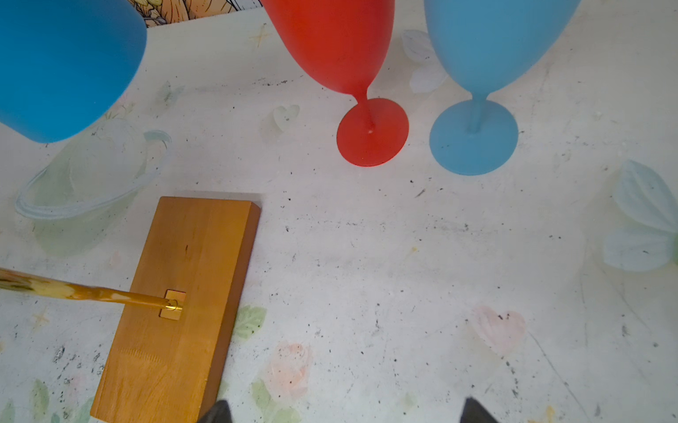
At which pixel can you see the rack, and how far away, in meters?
(44, 285), 0.168 meters

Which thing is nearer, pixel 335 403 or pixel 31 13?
pixel 31 13

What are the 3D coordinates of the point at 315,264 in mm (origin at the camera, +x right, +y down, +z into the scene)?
(-23, 48, 278)

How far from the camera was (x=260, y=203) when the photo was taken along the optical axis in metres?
0.323

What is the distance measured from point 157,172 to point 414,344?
36.1cm

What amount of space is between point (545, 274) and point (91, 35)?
296mm

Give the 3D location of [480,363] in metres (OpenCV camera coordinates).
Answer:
(0.106, 0.107, 0.210)

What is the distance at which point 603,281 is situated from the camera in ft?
0.683

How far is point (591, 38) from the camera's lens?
28.3cm

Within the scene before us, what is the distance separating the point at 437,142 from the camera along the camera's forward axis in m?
0.287

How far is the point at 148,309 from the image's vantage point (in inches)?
11.39

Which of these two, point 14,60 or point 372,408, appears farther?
point 372,408

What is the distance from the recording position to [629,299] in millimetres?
200

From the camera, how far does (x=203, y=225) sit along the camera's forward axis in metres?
0.307

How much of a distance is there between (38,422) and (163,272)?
0.699 feet

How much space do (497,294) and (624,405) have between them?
9.7 cm

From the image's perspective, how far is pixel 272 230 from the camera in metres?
0.306

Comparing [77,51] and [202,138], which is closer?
[77,51]
